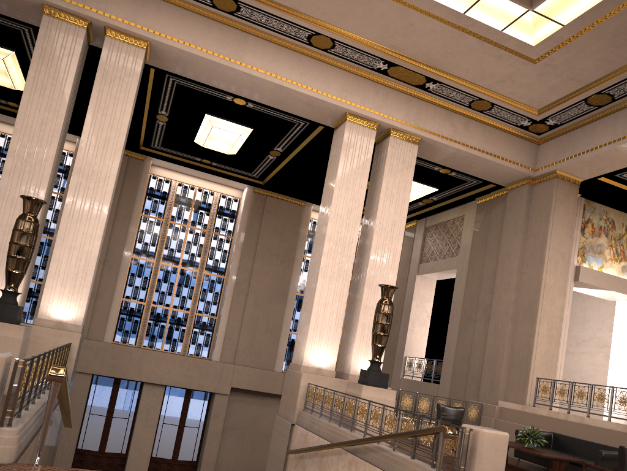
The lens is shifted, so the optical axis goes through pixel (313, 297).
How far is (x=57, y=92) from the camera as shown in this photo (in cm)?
927

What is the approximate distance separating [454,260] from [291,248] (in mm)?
5290

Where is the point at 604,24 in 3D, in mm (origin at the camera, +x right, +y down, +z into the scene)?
(4675, -4381, 8681)

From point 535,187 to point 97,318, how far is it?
1223 cm

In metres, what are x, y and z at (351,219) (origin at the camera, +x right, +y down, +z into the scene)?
(0.79, -1.61, 11.08)

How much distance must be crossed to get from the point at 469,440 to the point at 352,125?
7548 millimetres

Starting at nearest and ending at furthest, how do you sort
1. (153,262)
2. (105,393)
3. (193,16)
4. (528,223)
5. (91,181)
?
(91,181) < (193,16) < (528,223) < (105,393) < (153,262)

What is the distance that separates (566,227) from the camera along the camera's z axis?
1213 cm

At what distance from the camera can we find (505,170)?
12.6 m

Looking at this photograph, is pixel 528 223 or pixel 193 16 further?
pixel 528 223

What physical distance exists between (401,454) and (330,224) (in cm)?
545

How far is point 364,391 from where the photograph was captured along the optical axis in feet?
30.3

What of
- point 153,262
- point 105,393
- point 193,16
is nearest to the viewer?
point 193,16

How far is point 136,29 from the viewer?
31.5 feet

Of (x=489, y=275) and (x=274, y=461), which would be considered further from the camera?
(x=489, y=275)

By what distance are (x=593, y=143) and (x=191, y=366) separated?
11.8 m

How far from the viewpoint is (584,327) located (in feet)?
57.1

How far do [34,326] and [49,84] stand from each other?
4.13 meters

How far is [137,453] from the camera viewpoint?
1558 cm

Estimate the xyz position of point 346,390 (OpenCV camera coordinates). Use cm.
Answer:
(60, 170, 981)

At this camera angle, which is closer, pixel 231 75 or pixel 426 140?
pixel 231 75

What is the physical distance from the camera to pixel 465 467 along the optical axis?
562 cm

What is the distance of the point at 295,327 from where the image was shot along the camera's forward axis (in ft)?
60.0
